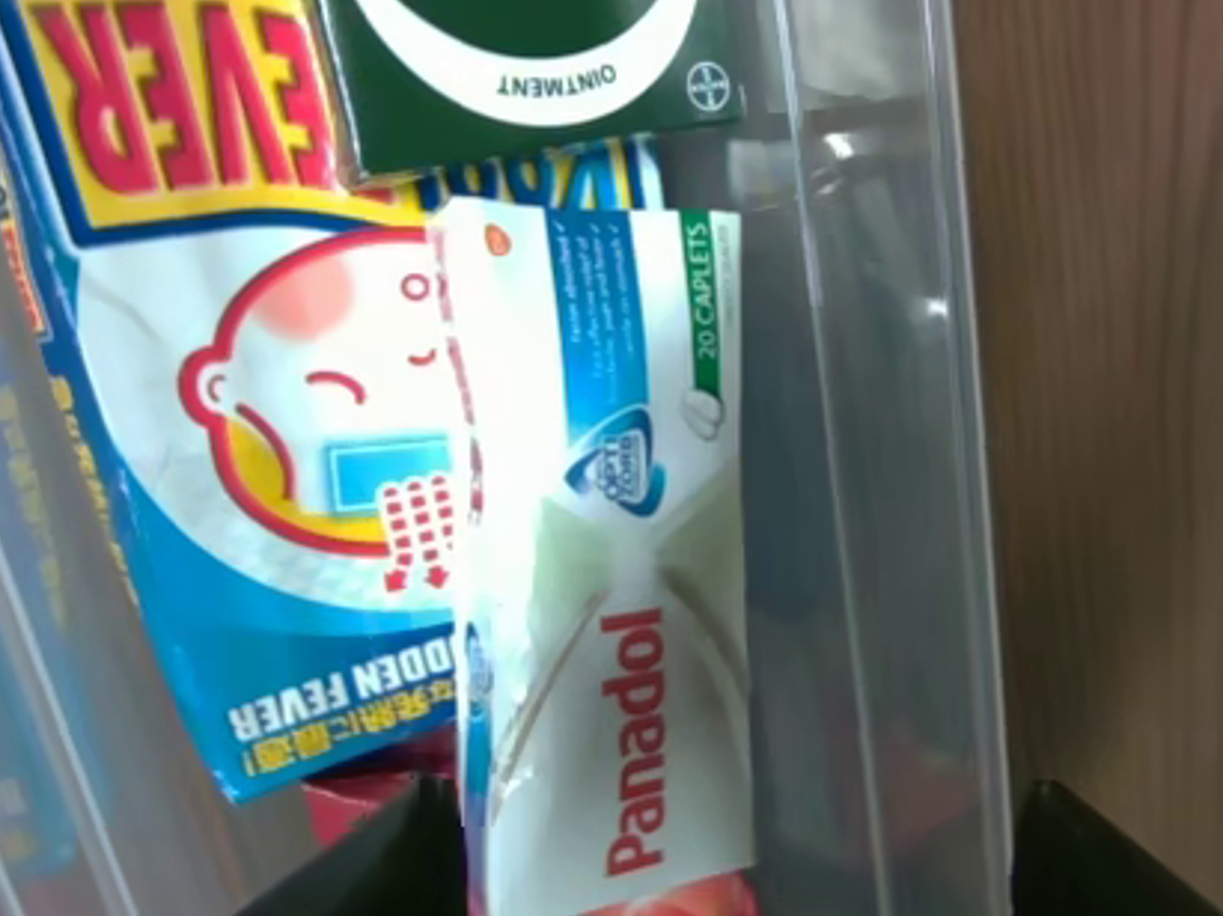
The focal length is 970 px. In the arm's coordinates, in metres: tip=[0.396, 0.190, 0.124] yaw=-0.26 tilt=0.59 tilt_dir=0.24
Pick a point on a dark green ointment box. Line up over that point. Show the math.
Dark green ointment box: at (543, 46)
Where the gripper would land: (514, 654)
Offset right in the image: about 0.007 m
Offset up in the image: about 0.094 m
Image right, in the arm's axes = (cos(yaw), sin(yaw)) = (cos(-0.26), sin(-0.26)) = (0.966, -0.257)
Image up, in the arm's axes = (-sin(yaw), cos(yaw)) = (0.257, 0.966)
Move = offset right * image right + offset up * image up = 0.007 * (0.966, -0.257) + 0.094 * (0.257, 0.966) = (0.031, 0.089) m
New position = tip + move = (0.396, 0.190) + (0.031, 0.089) = (0.427, 0.279) m
Distance to move = sqrt(0.031^2 + 0.089^2) = 0.094 m
Lined up to begin with (within 0.02 m)? 0.094 >= 0.02, so no
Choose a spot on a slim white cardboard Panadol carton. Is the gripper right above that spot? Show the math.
Slim white cardboard Panadol carton: at (602, 569)
Where the gripper would land: (514, 654)
Offset right in the image: about 0.015 m
Offset up in the image: about 0.013 m
Image right, in the arm's axes = (cos(yaw), sin(yaw)) = (cos(-0.26), sin(-0.26)) = (0.966, -0.257)
Image up, in the arm's axes = (-sin(yaw), cos(yaw)) = (0.257, 0.966)
Move = offset right * image right + offset up * image up = 0.015 * (0.966, -0.257) + 0.013 * (0.257, 0.966) = (0.018, 0.009) m
New position = tip + move = (0.396, 0.190) + (0.018, 0.009) = (0.414, 0.199) m
Distance to move = sqrt(0.018^2 + 0.009^2) = 0.02012 m
Lined up (within 0.02 m)? 0.02012 >= 0.02, so no
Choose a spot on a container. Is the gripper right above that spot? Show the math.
Container: at (882, 417)
Where the gripper would land: (514, 654)
Offset right in the image: about 0.120 m
Offset up in the image: about 0.031 m
Image right, in the arm's axes = (cos(yaw), sin(yaw)) = (cos(-0.26), sin(-0.26)) = (0.966, -0.257)
Image up, in the arm's axes = (-sin(yaw), cos(yaw)) = (0.257, 0.966)
Move = offset right * image right + offset up * image up = 0.120 * (0.966, -0.257) + 0.031 * (0.257, 0.966) = (0.124, -0.001) m
New position = tip + move = (0.396, 0.190) + (0.124, -0.001) = (0.520, 0.189) m
Distance to move = sqrt(0.124^2 + (-0.001)^2) = 0.124 m
Lined up (within 0.02 m)? 0.124 >= 0.02, so no
